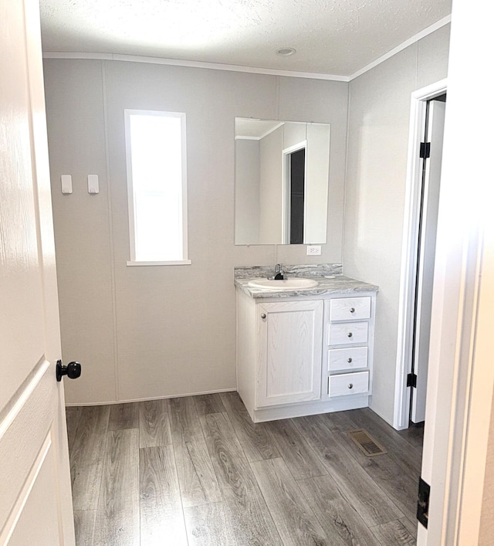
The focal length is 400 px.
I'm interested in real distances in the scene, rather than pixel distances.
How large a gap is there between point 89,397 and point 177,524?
1.42m

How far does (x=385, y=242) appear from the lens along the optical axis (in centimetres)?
274

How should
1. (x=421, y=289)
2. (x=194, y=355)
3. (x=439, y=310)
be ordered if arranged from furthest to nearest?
(x=194, y=355) → (x=421, y=289) → (x=439, y=310)

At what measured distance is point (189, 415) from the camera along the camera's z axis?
2816 mm

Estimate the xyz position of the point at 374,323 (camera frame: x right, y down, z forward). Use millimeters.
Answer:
(927, 364, 2873)

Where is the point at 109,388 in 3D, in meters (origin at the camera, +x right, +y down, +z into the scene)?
(-1.03, 0.86, 2.97)

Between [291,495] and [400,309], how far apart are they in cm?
132

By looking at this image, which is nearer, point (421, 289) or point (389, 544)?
point (389, 544)

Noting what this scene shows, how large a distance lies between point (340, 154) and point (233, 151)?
0.87 m

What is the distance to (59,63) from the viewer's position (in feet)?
8.64

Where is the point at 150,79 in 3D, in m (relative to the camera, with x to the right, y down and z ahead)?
(-0.68, -1.34, 2.76)

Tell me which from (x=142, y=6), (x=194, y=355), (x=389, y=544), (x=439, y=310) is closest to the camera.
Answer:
(x=439, y=310)

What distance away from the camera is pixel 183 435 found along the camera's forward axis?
257 cm

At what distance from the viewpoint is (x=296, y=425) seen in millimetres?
2703

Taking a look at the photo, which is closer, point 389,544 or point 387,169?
point 389,544

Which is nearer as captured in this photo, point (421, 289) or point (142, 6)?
point (142, 6)

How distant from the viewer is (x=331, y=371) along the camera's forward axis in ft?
9.25

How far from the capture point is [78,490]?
205cm

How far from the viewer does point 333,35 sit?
2385 mm

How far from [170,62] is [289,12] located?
101cm

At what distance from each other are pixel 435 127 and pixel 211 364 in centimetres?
227

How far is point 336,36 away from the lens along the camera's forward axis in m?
2.40

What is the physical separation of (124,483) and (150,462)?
203 millimetres
